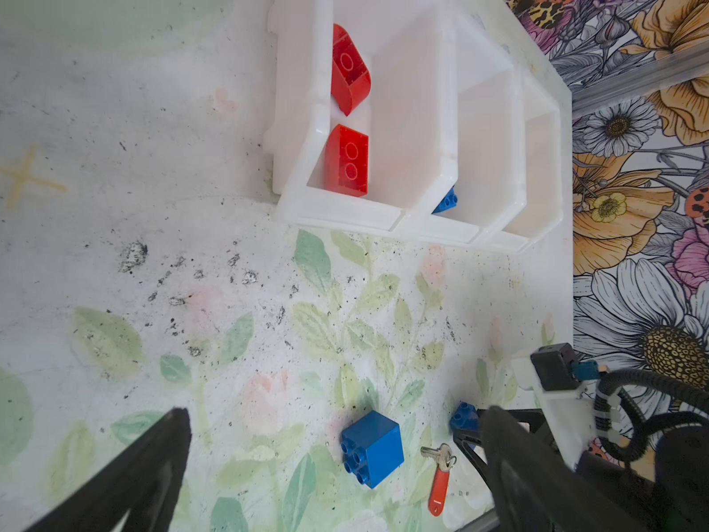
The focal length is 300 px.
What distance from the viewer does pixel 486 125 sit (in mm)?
325

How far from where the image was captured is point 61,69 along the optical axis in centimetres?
14.7

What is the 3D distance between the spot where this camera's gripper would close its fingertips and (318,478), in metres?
0.184

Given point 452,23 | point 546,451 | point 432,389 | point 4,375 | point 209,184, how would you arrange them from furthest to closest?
1. point 432,389
2. point 452,23
3. point 209,184
4. point 4,375
5. point 546,451

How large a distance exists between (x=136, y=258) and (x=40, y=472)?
0.107m

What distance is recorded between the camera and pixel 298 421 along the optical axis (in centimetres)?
23.1

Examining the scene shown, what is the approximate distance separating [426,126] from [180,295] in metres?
0.211

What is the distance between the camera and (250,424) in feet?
0.681

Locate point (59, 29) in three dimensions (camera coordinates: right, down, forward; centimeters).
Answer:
(-15.7, -11.8, 14.7)

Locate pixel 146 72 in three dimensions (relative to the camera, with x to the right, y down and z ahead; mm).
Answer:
(-127, -110, 172)

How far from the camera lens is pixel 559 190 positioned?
1.257 feet

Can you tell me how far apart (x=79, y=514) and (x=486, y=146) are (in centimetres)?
37.0

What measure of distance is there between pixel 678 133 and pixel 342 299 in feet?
2.545

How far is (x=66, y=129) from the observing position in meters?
0.148

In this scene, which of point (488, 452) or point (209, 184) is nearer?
point (488, 452)

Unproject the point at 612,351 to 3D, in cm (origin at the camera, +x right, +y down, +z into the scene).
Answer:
(52.3, 16.3, 64.3)

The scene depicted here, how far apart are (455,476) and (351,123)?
0.379 m

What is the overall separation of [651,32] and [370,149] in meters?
0.656

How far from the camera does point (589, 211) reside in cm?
70.0

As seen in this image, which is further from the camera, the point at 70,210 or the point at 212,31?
the point at 212,31

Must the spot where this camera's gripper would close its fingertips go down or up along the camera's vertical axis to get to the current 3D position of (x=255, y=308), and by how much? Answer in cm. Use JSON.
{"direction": "up", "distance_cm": 1.9}

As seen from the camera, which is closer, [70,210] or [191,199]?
[70,210]

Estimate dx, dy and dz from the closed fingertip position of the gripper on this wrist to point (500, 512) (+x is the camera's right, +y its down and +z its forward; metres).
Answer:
(0.048, 0.020, -0.004)

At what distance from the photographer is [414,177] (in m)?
0.242

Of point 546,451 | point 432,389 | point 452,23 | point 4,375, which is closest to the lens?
point 546,451

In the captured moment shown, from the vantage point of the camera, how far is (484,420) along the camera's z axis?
10.1cm

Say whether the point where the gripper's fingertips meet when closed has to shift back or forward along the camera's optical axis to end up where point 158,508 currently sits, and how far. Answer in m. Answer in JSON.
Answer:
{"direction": "back", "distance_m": 0.018}
